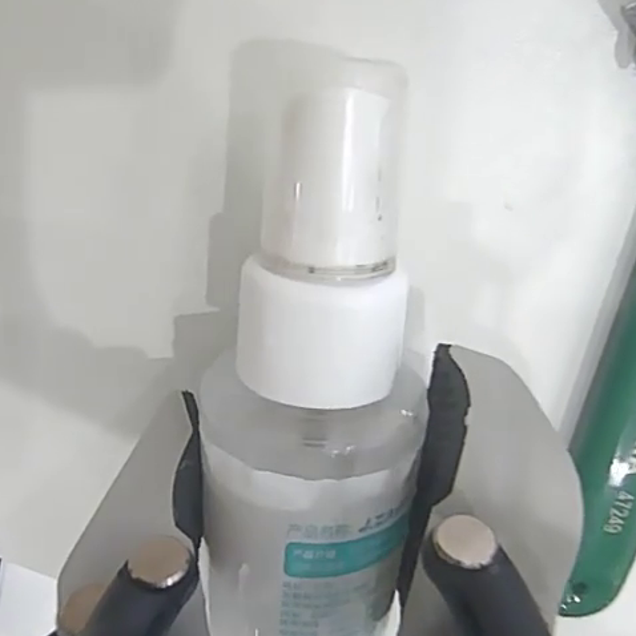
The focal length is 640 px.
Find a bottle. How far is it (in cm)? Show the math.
Pixel: (314, 414)
Edges: (199, 426), (423, 420)
Size in the image = √((423 − 199)² + (426 − 420)²) = 224 px
Real size ≈ 3.3 cm
Distance = focal length × real size ÷ size in the image = 640 × 3.3 ÷ 224 = 9.4 cm
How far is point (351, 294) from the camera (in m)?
0.083
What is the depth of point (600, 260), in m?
0.118
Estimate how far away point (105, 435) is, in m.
0.143
